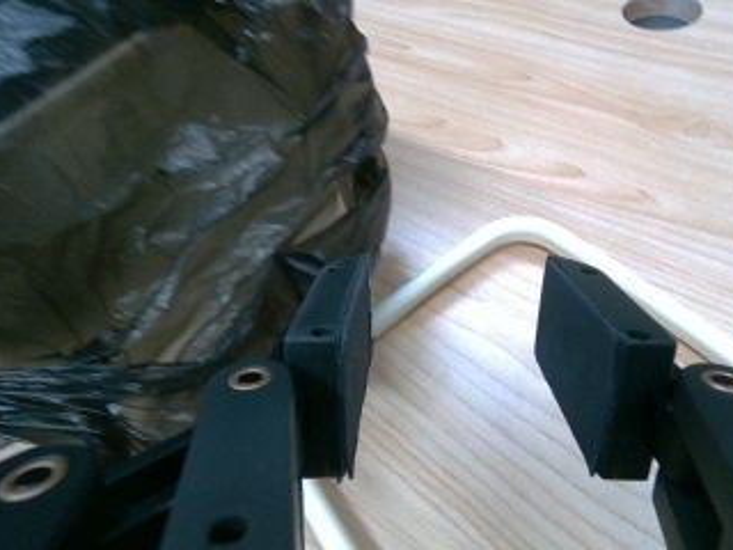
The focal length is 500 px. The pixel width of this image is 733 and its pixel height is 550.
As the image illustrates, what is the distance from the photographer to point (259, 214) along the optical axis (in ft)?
0.517

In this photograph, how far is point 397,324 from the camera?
0.762 ft

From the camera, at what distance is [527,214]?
0.251 meters

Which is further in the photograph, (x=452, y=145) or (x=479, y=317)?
(x=452, y=145)

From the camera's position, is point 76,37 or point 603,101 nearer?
point 76,37

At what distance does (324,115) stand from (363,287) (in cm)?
8.3

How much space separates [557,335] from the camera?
90 millimetres

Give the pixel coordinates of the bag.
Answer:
(95, 150)

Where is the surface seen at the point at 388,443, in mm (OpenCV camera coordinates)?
(9, 68, 201)

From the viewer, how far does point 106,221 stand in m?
0.139

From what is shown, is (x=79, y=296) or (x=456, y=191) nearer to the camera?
(x=79, y=296)

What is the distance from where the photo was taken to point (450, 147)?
0.293m

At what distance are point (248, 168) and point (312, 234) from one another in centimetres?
2.9

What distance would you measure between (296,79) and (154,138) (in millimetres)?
44

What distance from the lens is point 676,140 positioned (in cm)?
25.5

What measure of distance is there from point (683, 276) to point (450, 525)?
147 millimetres

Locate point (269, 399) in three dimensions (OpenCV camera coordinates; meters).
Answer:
(-0.012, 0.016, 0.066)

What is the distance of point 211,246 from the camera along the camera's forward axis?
15.4 centimetres
